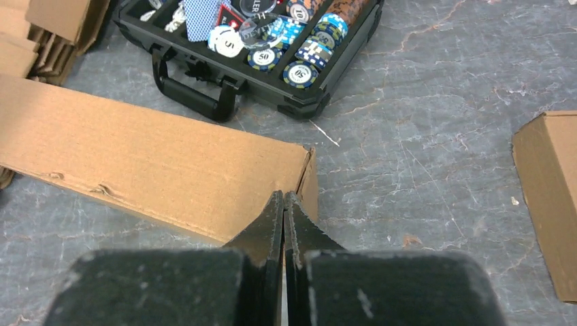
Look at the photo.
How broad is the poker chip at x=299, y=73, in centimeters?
That'd be about 3.9 cm.
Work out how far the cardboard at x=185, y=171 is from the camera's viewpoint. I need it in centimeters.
Maybe 16.3 cm.
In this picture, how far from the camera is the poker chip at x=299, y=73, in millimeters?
That's 349 mm.
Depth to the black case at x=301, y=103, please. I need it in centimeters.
Looks like 32.8 cm.
